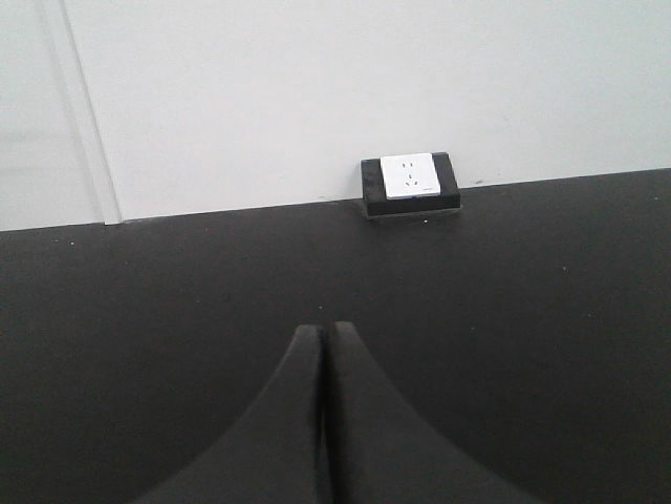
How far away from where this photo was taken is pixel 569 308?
53.6 centimetres

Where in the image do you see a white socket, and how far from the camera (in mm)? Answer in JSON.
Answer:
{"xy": [410, 176], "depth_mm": 814}

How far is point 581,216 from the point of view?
73.7 centimetres

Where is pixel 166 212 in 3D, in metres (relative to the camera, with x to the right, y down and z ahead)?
(-0.272, -0.024, 0.878)

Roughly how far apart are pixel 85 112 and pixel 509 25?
2.173ft

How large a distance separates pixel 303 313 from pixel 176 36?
473mm

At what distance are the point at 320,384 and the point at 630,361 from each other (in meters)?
0.455

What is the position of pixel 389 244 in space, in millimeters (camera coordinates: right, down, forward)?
(87, 24, 709)

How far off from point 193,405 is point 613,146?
789 millimetres

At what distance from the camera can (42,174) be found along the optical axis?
0.841 meters

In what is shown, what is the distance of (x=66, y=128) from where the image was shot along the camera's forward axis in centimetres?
81.3

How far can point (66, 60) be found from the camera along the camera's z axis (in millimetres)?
772

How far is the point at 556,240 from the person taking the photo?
2.222 ft

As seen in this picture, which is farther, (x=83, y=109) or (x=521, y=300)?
(x=83, y=109)

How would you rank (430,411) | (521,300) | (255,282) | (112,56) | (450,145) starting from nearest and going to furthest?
(430,411) < (521,300) < (255,282) < (112,56) < (450,145)

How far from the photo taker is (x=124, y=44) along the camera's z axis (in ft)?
2.532

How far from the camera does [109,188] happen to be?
85.4 centimetres

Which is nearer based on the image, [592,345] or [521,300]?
[592,345]
